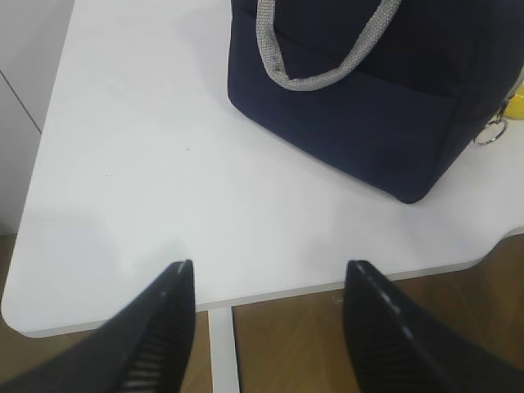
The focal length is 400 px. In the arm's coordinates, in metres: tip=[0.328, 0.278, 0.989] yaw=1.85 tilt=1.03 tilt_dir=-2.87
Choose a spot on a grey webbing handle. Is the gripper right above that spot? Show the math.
Grey webbing handle: pixel (381, 20)
Going straight down, the gripper lands: below the picture
Error right in the picture: about 0.077 m
Error up in the picture: about 0.206 m
Picture right, in the arm's axes = (cos(yaw), sin(yaw)) = (cos(1.85), sin(1.85)) = (-0.276, 0.961)
Picture up, in the arm's axes = (-sin(yaw), cos(yaw)) = (-0.961, -0.276)
Move = error right * picture right + error up * picture up = 0.077 * (-0.276, 0.961) + 0.206 * (-0.961, -0.276) = (-0.219, 0.017) m
Target = tip + move = (0.328, 0.278) + (-0.219, 0.017) = (0.109, 0.295) m
Distance to move = sqrt((-0.219)^2 + 0.017^2) = 0.220 m
Lined up (within 0.02 m)? 0.220 >= 0.02, so no
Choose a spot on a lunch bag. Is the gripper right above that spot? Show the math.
Lunch bag: pixel (382, 88)
Going straight down, the gripper lands: below the picture
Error right in the picture: about 0.085 m
Error up in the picture: about 0.189 m
Picture right, in the arm's axes = (cos(yaw), sin(yaw)) = (cos(1.85), sin(1.85)) = (-0.276, 0.961)
Picture up, in the arm's axes = (-sin(yaw), cos(yaw)) = (-0.961, -0.276)
Move = error right * picture right + error up * picture up = 0.085 * (-0.276, 0.961) + 0.189 * (-0.961, -0.276) = (-0.205, 0.030) m
Target = tip + move = (0.328, 0.278) + (-0.205, 0.030) = (0.123, 0.308) m
Distance to move = sqrt((-0.205)^2 + 0.030^2) = 0.207 m
Lined up (within 0.02 m)? 0.207 >= 0.02, so no
